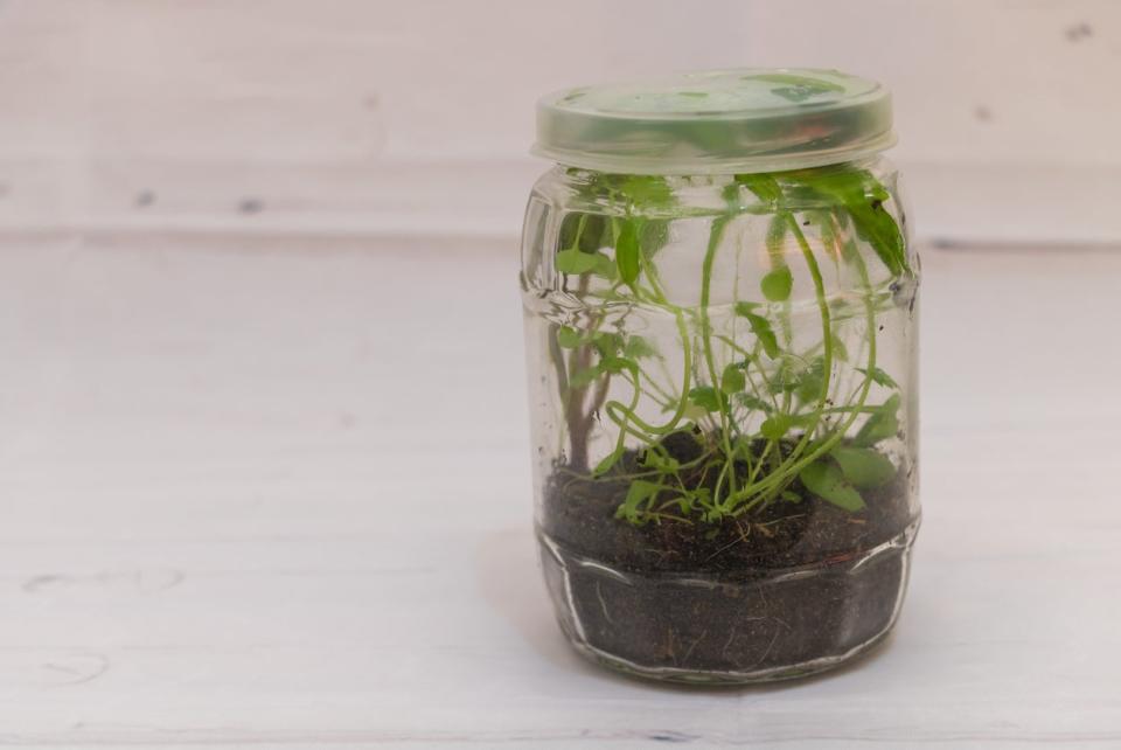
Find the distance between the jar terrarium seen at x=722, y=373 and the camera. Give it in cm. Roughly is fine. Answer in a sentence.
Judging by eye, the jar terrarium seen at x=722, y=373 is 55 cm from the camera.

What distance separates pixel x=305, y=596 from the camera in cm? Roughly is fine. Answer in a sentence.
The image puts pixel x=305, y=596 at a depth of 63 cm.

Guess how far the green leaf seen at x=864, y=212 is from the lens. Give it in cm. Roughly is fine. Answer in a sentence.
In camera coordinates, the green leaf seen at x=864, y=212 has a depth of 54 cm.

